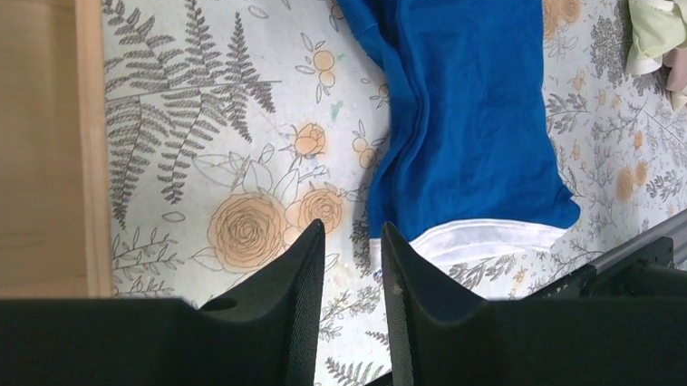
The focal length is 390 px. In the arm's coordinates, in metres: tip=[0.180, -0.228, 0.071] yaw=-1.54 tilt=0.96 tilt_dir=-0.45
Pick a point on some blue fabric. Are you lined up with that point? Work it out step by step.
Blue fabric: at (444, 20)
Going straight down, the gripper lands at: (285, 208)
Offset right in the picture ≈ 0.097 m
Offset up in the picture ≈ 0.110 m
Picture right, in the arm's axes = (cos(yaw), sin(yaw)) = (cos(-1.54), sin(-1.54)) = (0.031, -1.000)
Picture up, in the arm's axes = (-sin(yaw), cos(yaw)) = (1.000, 0.031)
Move = offset right × picture right + offset up × picture up = 0.097 × (0.031, -1.000) + 0.110 × (1.000, 0.031) = (0.113, -0.094) m
Goal = tip + move = (0.180, -0.228) + (0.113, -0.094) = (0.293, -0.322) m
Distance to move = √(0.113² + (-0.094)²) = 0.147 m
Lined up (within 0.02 m)? 0.147 ≥ 0.02, so no
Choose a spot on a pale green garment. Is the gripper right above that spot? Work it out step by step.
Pale green garment: at (666, 14)
Going straight down, the gripper lands at: (285, 208)
Offset right in the picture ≈ 0.375 m
Offset up in the picture ≈ 0.165 m
Picture right, in the arm's axes = (cos(yaw), sin(yaw)) = (cos(-1.54), sin(-1.54)) = (0.031, -1.000)
Picture up, in the arm's axes = (-sin(yaw), cos(yaw)) = (1.000, 0.031)
Move = offset right × picture right + offset up × picture up = 0.375 × (0.031, -1.000) + 0.165 × (1.000, 0.031) = (0.177, -0.370) m
Goal = tip + move = (0.180, -0.228) + (0.177, -0.370) = (0.357, -0.598) m
Distance to move = √(0.177² + (-0.370)²) = 0.410 m
Lined up (within 0.02 m)? 0.410 ≥ 0.02, so no
